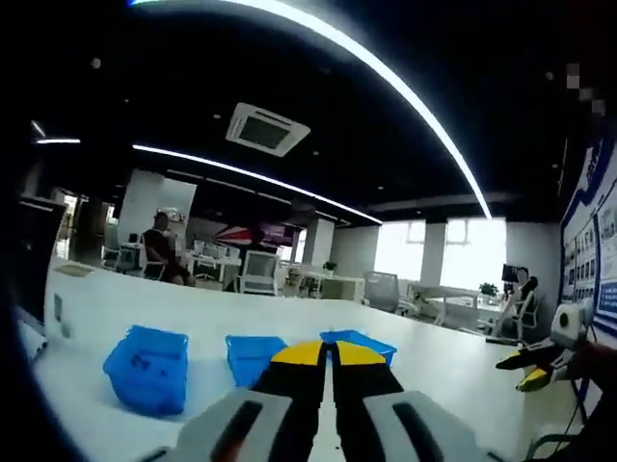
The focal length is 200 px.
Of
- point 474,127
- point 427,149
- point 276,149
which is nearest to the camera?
point 474,127

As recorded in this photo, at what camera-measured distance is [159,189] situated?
10.182 feet

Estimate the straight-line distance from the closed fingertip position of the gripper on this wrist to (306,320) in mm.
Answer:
651

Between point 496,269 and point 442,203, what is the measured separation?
2010 millimetres

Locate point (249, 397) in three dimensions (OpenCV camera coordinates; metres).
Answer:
(-0.024, 0.048, 0.050)

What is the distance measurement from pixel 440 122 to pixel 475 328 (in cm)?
212.4

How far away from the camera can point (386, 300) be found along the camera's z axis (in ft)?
7.335

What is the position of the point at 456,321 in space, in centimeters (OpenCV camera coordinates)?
(138.9, 74.7, 169.7)

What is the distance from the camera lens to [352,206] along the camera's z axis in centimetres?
479.7

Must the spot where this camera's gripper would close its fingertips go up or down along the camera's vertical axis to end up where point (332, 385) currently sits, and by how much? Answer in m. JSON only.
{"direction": "down", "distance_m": 0.203}

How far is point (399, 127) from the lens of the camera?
1.906 metres

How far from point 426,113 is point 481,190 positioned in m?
2.159

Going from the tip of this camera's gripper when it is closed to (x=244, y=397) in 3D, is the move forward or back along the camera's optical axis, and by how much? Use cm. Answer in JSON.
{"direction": "back", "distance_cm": 7.5}

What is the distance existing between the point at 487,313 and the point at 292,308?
1.958 meters

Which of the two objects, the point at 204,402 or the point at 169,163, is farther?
the point at 169,163

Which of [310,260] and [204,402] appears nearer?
[204,402]

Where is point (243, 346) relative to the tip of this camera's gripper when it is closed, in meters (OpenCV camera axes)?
(-0.158, 0.143, 0.228)

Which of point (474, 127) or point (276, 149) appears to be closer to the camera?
point (474, 127)

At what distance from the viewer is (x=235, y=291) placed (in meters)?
2.392

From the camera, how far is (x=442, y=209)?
163.13 inches

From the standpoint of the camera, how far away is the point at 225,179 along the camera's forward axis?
4075 millimetres

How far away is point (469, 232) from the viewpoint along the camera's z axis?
155.85 inches

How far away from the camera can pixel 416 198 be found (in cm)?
382.4

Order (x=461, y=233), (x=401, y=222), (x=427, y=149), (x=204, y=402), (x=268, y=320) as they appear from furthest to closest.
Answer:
(x=401, y=222) > (x=461, y=233) > (x=427, y=149) > (x=268, y=320) > (x=204, y=402)

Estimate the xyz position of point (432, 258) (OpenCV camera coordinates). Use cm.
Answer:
(273.4, 20.1, 458.9)

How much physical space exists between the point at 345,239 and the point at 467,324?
463.3 cm

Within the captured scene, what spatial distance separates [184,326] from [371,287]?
2.137 meters
